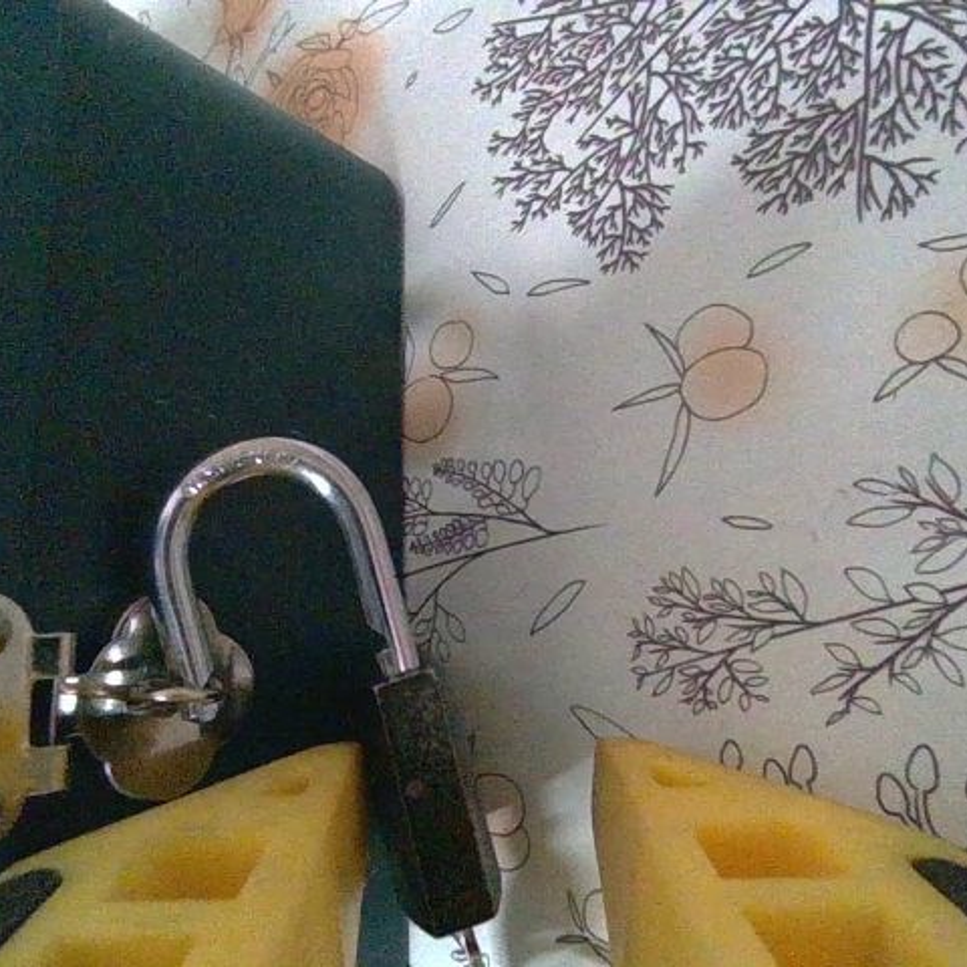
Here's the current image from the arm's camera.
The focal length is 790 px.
**Question:** A box must be placed so both the silver shackle @ <252, 468> and the tiny dark padlock @ <430, 794> are to its left in the image. Which one should it sit just beside, the silver shackle @ <252, 468> or the tiny dark padlock @ <430, 794>? Format: JSON
**Answer:** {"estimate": "the tiny dark padlock"}

**Question:** In top-left-origin pixel coordinates, would checking whether the y of the hasp staple @ <164, 696> exceeds the y of the silver shackle @ <252, 468> return true? Format: JSON
**Answer:** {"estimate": "yes"}

**Question:** Would choosing the tiny dark padlock @ <430, 794> be an error if the request was for whichever of the tiny dark padlock @ <430, 794> and the hasp staple @ <164, 696> is further left in the image? Format: JSON
**Answer:** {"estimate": "yes"}

**Question:** With y measured downward from the top of the image, whose center has the higher y number, the tiny dark padlock @ <430, 794> or the silver shackle @ <252, 468>? Format: JSON
**Answer:** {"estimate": "the tiny dark padlock"}

